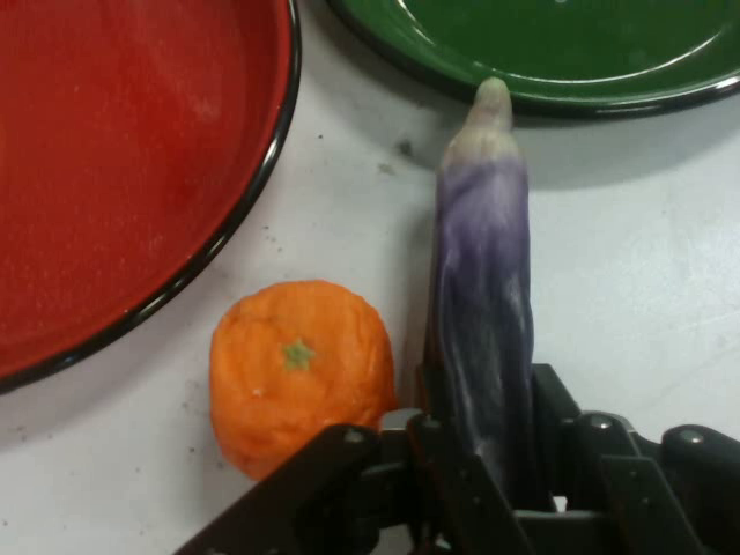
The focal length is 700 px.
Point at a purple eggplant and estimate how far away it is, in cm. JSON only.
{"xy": [483, 288], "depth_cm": 17.8}
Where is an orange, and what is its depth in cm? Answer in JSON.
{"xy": [301, 370], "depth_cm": 18.9}
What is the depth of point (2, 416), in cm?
24.1
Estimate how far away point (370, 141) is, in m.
0.266
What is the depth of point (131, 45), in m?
0.290
